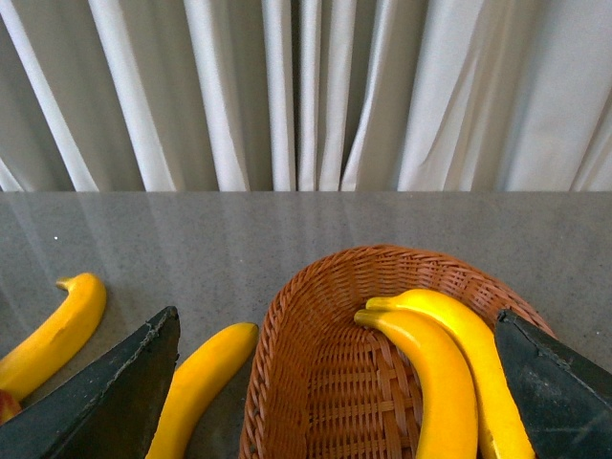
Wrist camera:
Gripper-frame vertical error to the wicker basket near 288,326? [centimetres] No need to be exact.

Shift 17 centimetres down.

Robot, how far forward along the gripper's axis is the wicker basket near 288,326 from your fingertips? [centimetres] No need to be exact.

I'd say 17 centimetres.

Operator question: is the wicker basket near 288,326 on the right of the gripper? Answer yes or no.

No.

